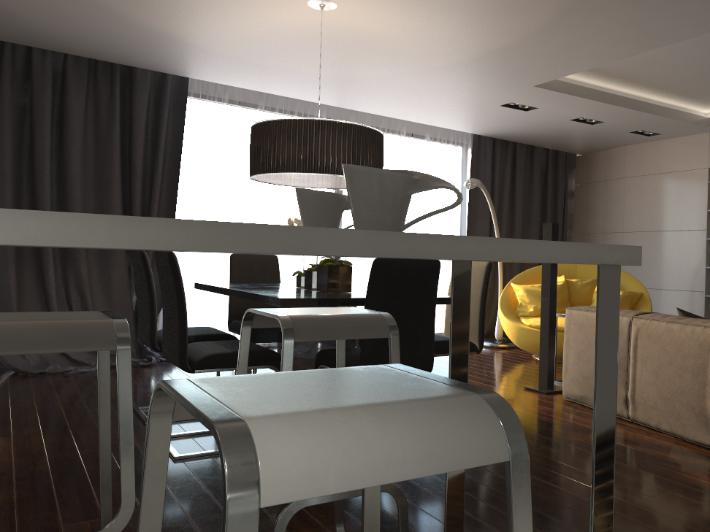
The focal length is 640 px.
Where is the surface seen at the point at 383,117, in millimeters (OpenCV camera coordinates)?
(335, -1748, 7519)

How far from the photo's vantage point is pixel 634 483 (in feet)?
8.98

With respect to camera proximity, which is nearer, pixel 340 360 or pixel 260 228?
pixel 260 228

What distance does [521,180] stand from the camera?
26.9 ft

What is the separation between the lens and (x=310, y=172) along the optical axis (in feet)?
11.7

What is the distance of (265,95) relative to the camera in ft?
22.1

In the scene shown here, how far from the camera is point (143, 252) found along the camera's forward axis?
145 inches

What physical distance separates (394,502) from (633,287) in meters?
4.76

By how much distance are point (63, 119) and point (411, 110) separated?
316 cm

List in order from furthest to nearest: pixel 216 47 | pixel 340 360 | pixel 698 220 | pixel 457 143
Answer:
pixel 457 143 > pixel 698 220 > pixel 216 47 > pixel 340 360

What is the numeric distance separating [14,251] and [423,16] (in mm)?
3625

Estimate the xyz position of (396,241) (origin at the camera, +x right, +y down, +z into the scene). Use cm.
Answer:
(6, -4, 100)

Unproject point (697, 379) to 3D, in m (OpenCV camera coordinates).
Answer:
(1.81, 0.60, 3.24)

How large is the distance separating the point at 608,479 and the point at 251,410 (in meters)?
0.87

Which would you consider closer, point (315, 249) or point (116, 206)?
point (315, 249)

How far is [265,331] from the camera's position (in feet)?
14.6

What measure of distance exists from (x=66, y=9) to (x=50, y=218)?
13.6ft

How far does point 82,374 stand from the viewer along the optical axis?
5204 mm

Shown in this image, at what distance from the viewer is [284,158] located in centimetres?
359

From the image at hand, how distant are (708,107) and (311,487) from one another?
728 centimetres

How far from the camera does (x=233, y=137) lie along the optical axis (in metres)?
6.51

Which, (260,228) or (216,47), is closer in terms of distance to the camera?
(260,228)

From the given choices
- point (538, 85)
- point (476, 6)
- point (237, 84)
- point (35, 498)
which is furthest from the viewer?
point (237, 84)
